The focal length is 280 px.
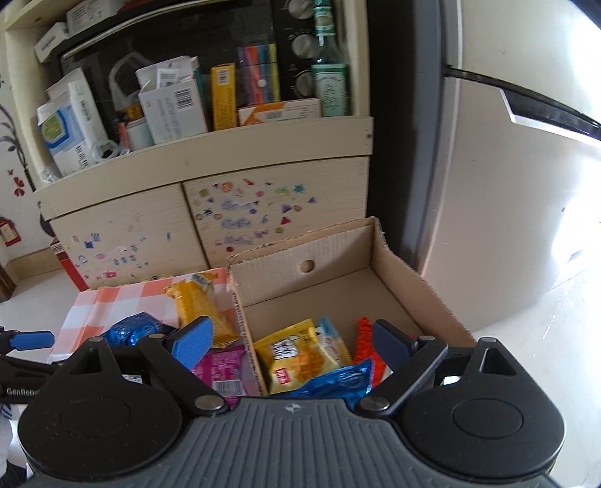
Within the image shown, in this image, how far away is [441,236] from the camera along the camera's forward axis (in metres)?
0.354

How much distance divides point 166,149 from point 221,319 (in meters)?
0.227

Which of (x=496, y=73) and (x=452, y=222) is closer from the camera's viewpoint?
(x=496, y=73)

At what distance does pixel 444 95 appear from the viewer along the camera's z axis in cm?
26.1

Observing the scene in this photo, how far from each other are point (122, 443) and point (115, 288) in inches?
19.03

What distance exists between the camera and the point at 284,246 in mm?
320

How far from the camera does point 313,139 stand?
0.345 meters

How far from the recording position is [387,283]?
35.1 centimetres

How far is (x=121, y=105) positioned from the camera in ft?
1.095

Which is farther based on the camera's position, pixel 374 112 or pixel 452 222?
pixel 374 112

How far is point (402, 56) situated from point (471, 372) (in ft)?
1.435

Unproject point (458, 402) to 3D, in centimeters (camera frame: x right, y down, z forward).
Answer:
(3.9, 3.5, 5.1)

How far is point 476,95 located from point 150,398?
1.192ft

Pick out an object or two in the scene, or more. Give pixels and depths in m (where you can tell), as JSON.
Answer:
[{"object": "cardboard box", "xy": [413, 278], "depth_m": 0.294}, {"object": "checked tablecloth", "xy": [101, 304], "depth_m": 0.392}, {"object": "pale fridge", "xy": [507, 188], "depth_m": 0.307}, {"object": "glass bottle", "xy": [329, 71]}, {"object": "black toaster oven", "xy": [188, 34], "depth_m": 0.289}, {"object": "refrigerator", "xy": [488, 169], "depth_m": 0.286}]

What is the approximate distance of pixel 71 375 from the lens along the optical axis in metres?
0.053

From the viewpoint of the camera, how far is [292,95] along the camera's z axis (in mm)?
377

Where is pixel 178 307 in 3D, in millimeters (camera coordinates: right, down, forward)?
(-142, 64, 323)
